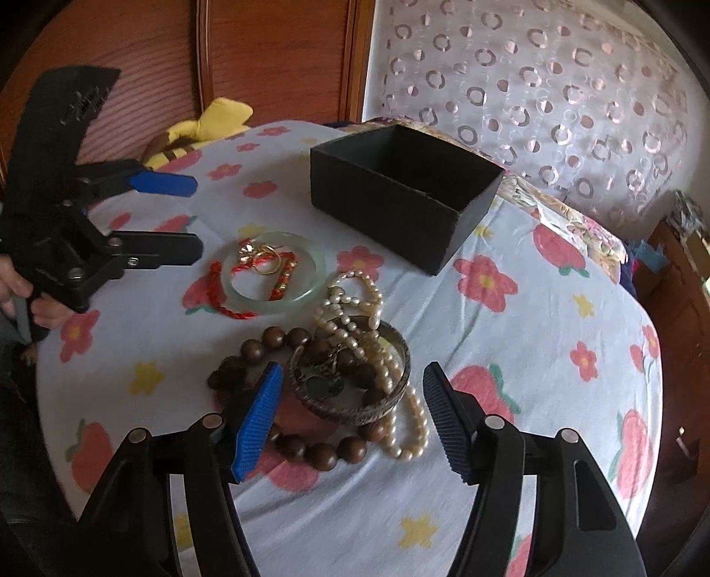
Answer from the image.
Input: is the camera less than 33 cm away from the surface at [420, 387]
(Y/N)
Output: Y
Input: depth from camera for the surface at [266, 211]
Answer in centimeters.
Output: 23.1 cm
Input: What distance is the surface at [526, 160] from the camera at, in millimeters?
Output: 1500 mm
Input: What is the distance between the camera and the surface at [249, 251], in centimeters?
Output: 18.6 cm
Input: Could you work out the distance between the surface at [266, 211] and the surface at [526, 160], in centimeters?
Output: 199.8 cm
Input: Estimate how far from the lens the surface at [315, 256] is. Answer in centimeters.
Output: 19.6 cm
